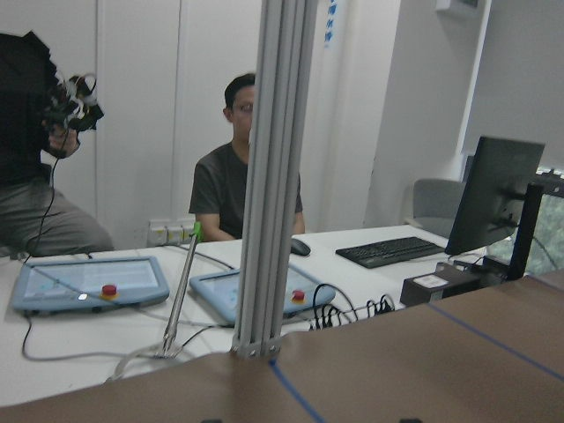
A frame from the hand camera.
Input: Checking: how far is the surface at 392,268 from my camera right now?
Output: about 115.8 centimetres
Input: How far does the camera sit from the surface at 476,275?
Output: about 105.1 centimetres
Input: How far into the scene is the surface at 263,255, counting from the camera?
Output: about 52.1 centimetres
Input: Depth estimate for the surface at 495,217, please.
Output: about 111.9 centimetres
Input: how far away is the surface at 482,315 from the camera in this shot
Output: about 74.3 centimetres
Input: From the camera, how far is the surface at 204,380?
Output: about 49.6 centimetres
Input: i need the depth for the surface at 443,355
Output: about 61.0 centimetres
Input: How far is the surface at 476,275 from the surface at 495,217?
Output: about 18.4 centimetres
